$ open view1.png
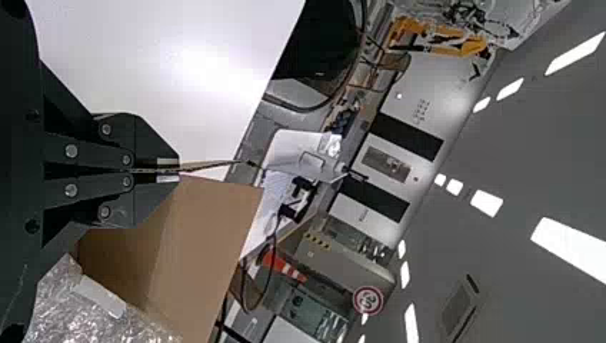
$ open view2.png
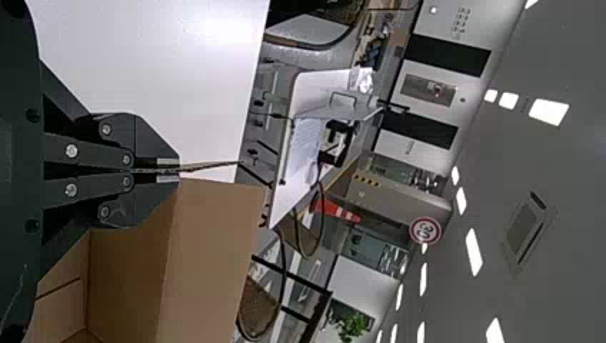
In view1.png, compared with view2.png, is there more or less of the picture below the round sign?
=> less
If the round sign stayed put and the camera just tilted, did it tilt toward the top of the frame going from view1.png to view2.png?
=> no
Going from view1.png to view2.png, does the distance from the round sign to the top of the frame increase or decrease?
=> decrease
